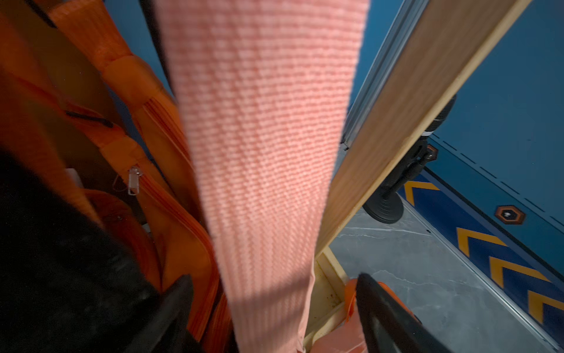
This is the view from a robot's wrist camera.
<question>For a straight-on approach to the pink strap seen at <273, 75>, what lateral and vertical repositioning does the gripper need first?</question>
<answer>0.1 cm left, 8.6 cm up</answer>
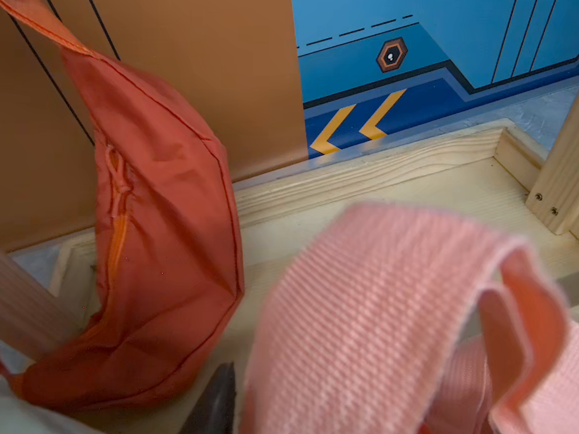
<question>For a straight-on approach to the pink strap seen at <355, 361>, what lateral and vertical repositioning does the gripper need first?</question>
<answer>1.4 cm right, 2.5 cm up</answer>
